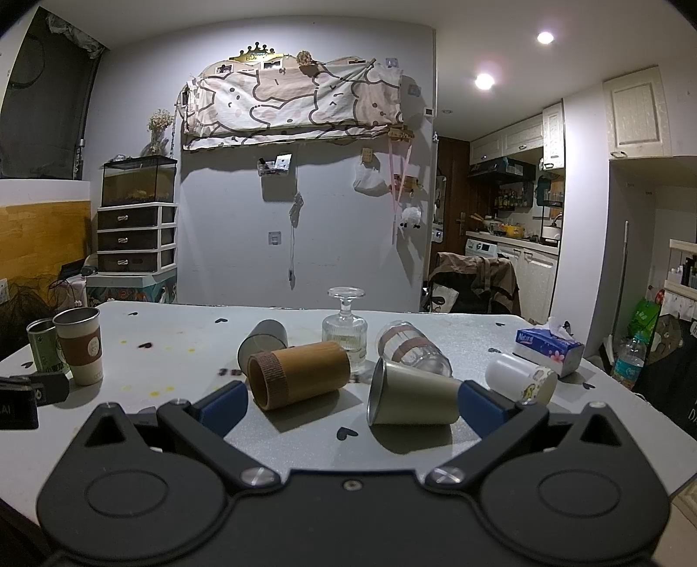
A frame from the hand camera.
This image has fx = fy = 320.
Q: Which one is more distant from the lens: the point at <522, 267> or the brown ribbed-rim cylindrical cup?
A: The point at <522, 267>
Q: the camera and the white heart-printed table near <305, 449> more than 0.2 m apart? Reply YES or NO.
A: YES
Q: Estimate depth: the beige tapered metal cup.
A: 0.33 m
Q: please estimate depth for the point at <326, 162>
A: 1.23 m
